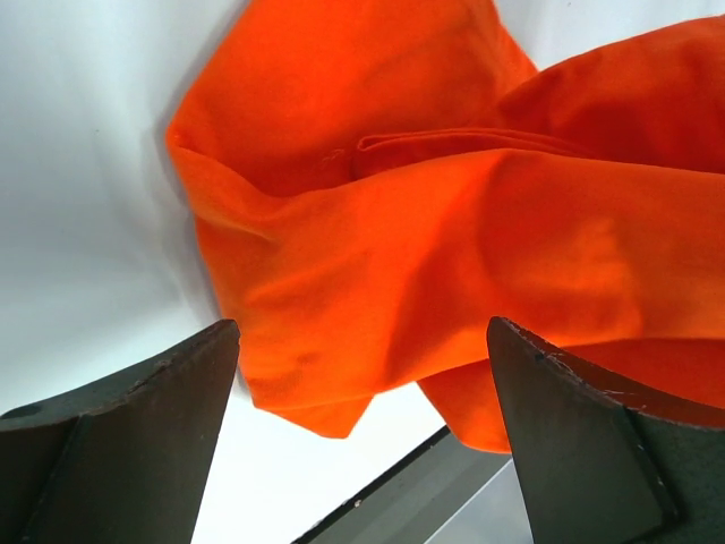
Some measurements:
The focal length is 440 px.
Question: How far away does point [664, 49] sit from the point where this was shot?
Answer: Relative to the camera, point [664, 49] sits at a depth of 17.1 cm.

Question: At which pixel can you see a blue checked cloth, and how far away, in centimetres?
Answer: I'd need a view that shows the blue checked cloth, and this one doesn't.

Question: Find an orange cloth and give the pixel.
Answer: [452, 214]

